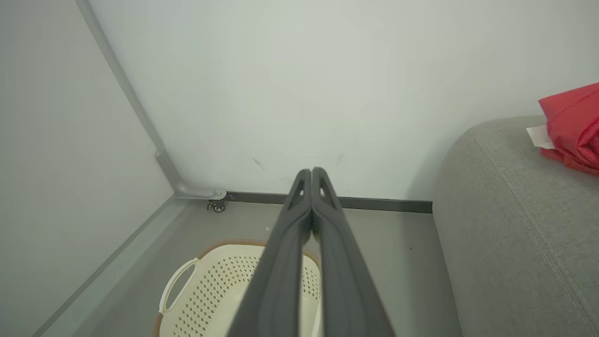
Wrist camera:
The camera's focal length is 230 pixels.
depth of the point at x=186, y=219
Report lengths in inches. Round it.
33 inches
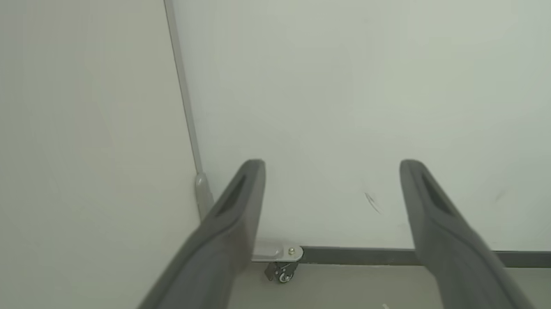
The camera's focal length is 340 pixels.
depth of the point at x=106, y=260
Report lengths in inches. Round it.
19 inches
